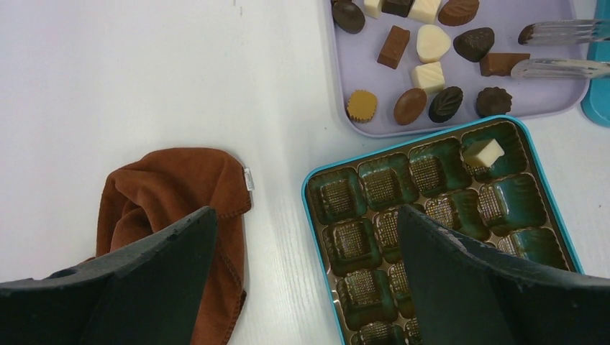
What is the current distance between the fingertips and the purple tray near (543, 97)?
272 mm
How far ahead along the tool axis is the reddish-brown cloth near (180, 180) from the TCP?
119 mm
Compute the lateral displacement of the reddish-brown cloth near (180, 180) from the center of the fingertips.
left by 130 mm
